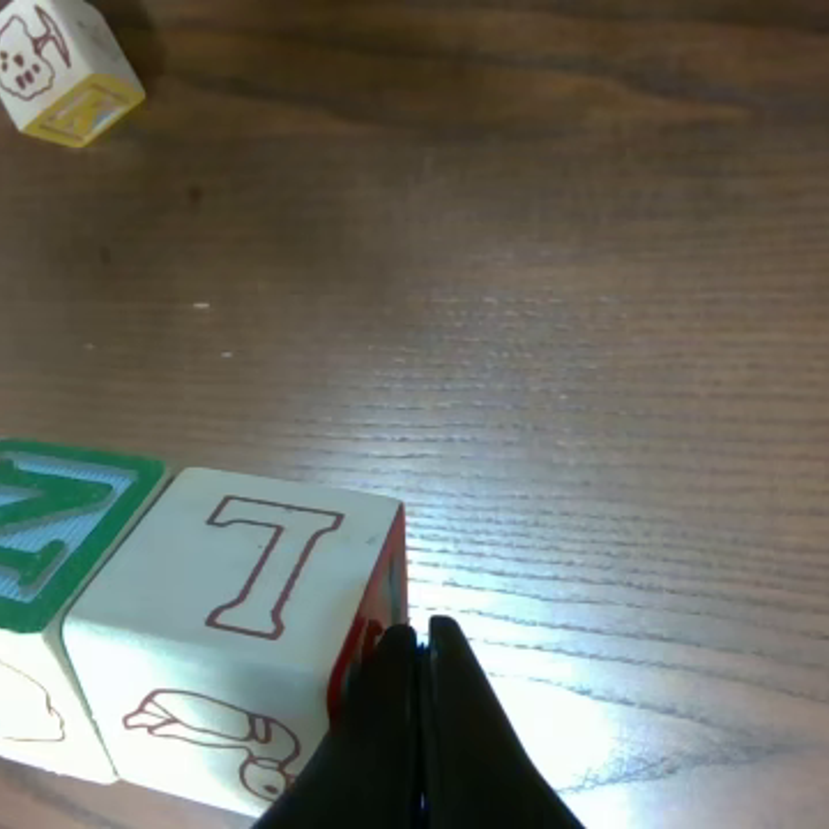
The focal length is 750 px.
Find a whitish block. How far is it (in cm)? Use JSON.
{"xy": [245, 597], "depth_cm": 8.0}
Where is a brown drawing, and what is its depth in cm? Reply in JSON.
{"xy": [187, 717], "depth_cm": 8.0}
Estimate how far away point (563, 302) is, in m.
0.216
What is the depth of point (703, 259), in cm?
20.6
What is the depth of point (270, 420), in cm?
24.2
